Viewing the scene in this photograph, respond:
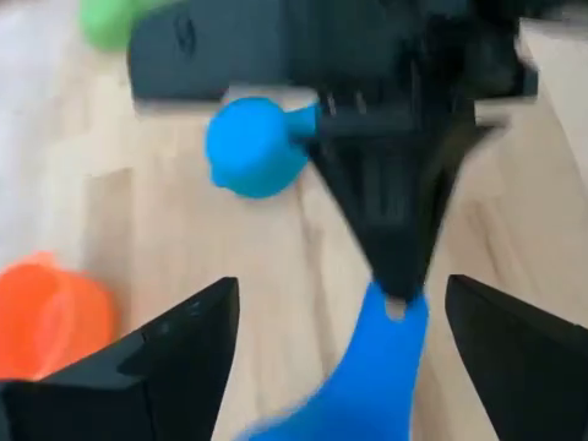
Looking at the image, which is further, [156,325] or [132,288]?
[132,288]

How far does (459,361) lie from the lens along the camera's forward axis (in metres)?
0.238

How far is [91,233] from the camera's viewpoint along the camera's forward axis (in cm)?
34.6

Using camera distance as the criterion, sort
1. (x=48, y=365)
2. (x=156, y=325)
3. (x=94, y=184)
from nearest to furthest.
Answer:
(x=156, y=325) → (x=48, y=365) → (x=94, y=184)

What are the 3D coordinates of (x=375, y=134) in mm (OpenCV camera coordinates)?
(27, -28, 128)

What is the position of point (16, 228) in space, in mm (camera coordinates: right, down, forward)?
(-254, 7, 371)

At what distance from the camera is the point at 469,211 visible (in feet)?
0.864

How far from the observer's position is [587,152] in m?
0.253

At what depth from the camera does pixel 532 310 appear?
7.6 cm

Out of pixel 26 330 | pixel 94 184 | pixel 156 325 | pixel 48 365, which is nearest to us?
pixel 156 325

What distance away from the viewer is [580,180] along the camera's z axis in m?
0.249

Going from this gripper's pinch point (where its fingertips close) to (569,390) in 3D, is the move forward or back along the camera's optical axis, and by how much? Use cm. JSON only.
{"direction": "back", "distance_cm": 4.9}

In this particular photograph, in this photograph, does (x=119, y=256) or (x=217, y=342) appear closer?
(x=217, y=342)

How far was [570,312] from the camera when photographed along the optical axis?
229mm

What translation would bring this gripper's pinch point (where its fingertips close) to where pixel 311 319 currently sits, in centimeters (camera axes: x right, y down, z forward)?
(-0.2, 4.8, 16.3)

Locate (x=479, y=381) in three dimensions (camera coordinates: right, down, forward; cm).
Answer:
(4.2, 3.6, 8.7)

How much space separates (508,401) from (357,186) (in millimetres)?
94

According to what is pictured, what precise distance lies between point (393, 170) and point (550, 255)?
16.4 cm

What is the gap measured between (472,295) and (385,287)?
79 millimetres

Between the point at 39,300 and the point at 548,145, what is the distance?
0.392m

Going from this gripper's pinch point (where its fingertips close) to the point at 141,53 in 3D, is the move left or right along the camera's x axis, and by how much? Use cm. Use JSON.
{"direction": "left", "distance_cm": 5.4}

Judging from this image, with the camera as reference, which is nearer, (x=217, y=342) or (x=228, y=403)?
(x=217, y=342)

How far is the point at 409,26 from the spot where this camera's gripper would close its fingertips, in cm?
8.0

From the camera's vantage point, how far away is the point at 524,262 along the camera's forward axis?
0.244 meters

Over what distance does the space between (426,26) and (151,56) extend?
8.0 centimetres

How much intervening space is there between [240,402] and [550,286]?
21.4 centimetres

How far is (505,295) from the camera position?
0.276ft
